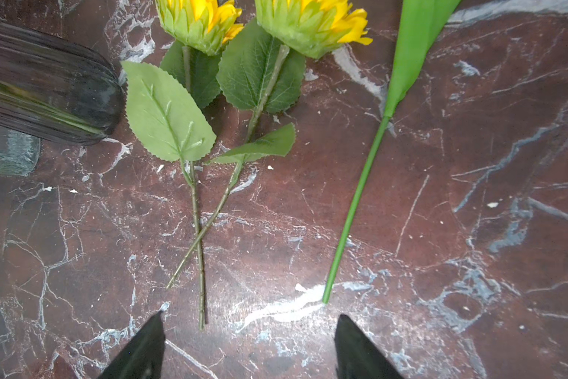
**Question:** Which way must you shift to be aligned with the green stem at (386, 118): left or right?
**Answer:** Going by the photo, right.

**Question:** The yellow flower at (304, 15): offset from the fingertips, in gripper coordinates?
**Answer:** Go 3.5 centimeters right, 10.6 centimeters up and 12.5 centimeters forward.

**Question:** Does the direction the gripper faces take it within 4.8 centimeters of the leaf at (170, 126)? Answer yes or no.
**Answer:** No

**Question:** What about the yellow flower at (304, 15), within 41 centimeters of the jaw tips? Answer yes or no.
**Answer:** Yes

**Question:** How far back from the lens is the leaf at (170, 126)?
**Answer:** About 22.3 centimeters from the camera.

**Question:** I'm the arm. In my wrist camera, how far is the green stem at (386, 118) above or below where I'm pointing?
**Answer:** Around 4.5 centimeters up, I think.

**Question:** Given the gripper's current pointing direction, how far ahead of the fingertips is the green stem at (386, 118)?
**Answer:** About 12.5 centimeters, forward only.

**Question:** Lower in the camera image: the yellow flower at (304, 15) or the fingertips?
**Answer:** The fingertips are lower in the camera image.

